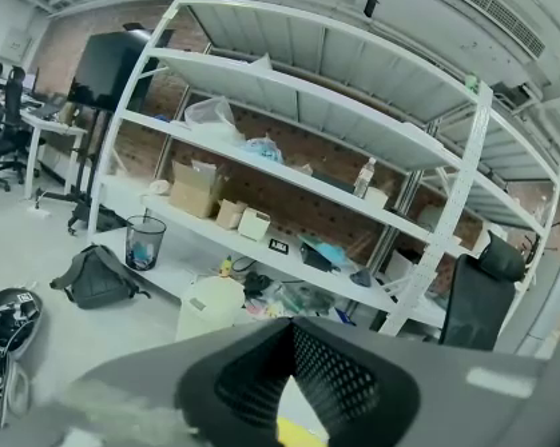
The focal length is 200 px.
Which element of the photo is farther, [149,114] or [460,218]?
[149,114]

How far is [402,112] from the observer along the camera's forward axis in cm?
121.9

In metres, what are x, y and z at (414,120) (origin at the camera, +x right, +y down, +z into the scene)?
(1.009, -0.761, 1.223)

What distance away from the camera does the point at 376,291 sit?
101.3cm

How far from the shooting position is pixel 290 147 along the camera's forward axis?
1428 mm

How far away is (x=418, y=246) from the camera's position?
143.9cm

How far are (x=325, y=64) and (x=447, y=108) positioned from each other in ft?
2.764

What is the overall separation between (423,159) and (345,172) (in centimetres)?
57.0

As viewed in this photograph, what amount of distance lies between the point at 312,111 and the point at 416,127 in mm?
579

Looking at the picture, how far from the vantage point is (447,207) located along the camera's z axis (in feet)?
2.666

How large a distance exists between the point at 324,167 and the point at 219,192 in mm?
792

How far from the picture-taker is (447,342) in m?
0.570

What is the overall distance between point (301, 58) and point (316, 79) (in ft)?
0.677

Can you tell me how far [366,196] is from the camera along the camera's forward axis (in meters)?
0.900

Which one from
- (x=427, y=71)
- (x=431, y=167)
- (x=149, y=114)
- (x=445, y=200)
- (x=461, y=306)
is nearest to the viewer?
(x=461, y=306)

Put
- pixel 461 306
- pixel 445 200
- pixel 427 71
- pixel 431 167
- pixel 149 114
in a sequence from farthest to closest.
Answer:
pixel 149 114, pixel 445 200, pixel 431 167, pixel 427 71, pixel 461 306

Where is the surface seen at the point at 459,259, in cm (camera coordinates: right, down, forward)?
(67.6, 14.5, 60.7)

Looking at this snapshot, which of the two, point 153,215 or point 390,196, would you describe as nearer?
point 390,196

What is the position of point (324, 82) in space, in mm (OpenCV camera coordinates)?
(327, -1052, 1277)

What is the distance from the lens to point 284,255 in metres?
1.014

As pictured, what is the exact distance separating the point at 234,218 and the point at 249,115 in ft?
2.911

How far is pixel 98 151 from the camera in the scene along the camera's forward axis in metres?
1.415

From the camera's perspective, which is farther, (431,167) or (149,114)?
(149,114)
